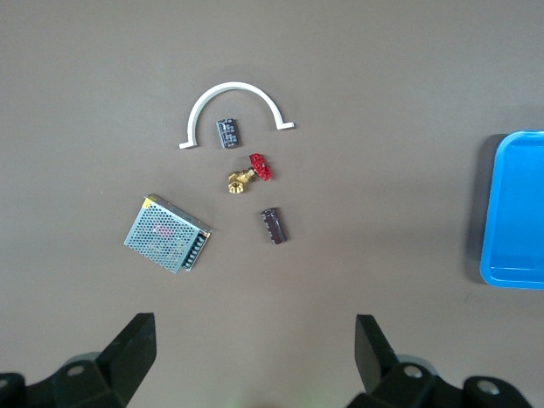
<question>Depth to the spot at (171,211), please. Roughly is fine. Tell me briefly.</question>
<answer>23 inches from the camera.</answer>
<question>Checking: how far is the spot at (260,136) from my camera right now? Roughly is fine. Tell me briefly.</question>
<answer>Roughly 23 inches from the viewpoint.</answer>
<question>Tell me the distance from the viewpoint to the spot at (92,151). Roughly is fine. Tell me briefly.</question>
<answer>I'd say 25 inches.</answer>
